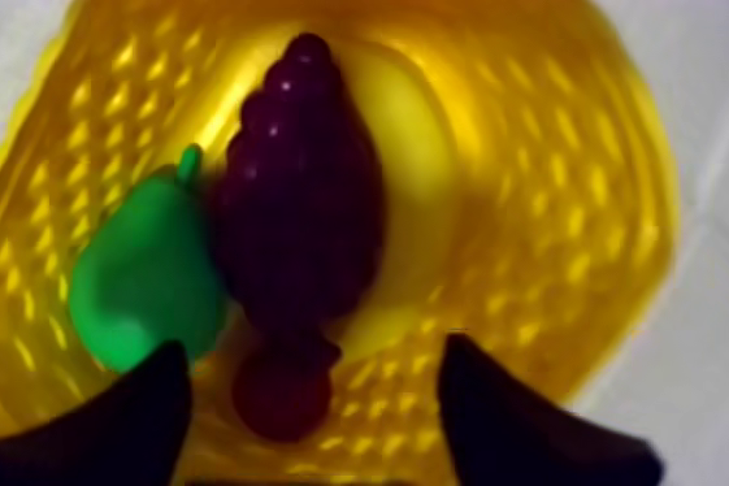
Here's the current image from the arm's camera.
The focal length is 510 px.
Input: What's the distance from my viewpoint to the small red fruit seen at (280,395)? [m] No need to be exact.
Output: 0.20
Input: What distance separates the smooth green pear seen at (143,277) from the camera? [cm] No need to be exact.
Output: 17
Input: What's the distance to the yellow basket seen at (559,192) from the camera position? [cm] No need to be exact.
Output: 18
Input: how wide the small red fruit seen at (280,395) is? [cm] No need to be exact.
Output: 4
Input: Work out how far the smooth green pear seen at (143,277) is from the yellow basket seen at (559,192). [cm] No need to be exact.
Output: 15
